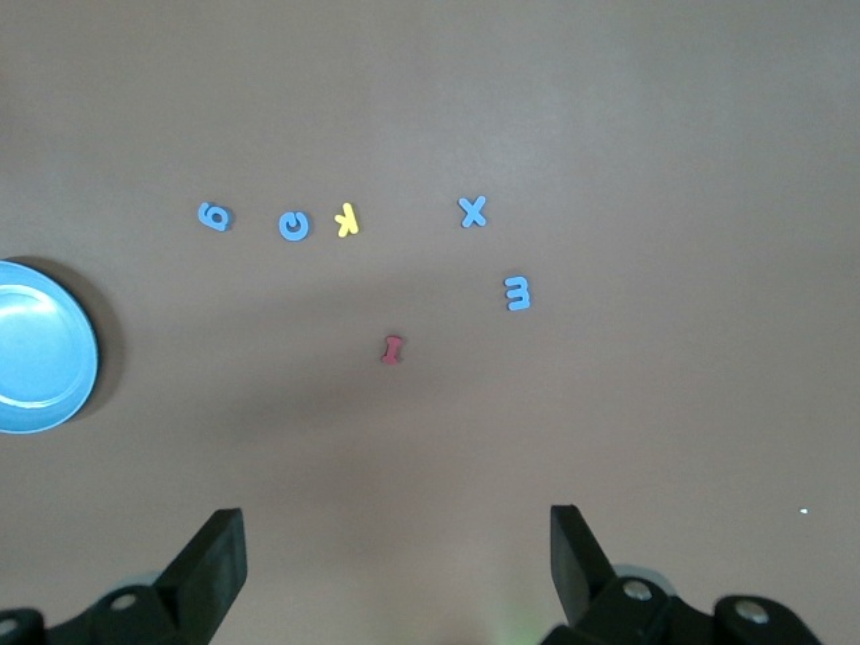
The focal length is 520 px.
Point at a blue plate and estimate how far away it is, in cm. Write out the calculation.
Location: (49, 352)
Endpoints: (49, 278), (49, 427)
Span in the image = 427 - 278 = 149 px
Physical span ≈ 17.2 cm
Distance = focal length × physical span / span in the image = 520 × 17.2 / 149 = 60.0 cm
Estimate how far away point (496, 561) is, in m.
0.654
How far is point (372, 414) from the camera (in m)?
0.613
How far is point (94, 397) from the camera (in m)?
0.608
